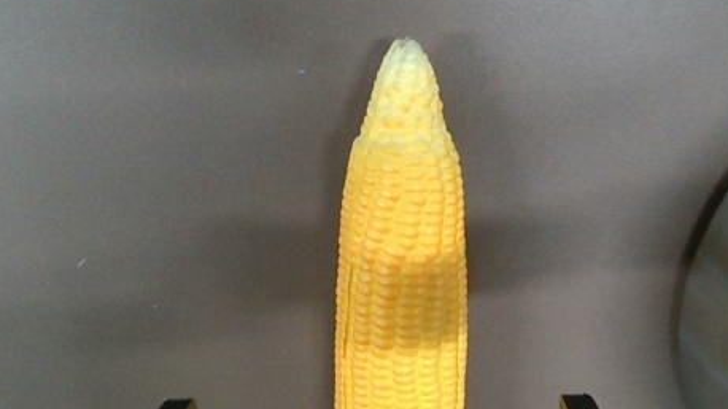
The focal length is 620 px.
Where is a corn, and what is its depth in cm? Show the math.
Position in the image: (402, 276)
Edge pixels: (337, 297), (466, 297)
Size in pixels = 466 - 337 = 129 px
Real size ≈ 4.5 cm
Distance = focal length * real size / size in pixels = 620 * 4.5 / 129 = 21.6 cm
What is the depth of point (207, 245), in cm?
24.4
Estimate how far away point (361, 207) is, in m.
0.206
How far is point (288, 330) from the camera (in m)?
0.256
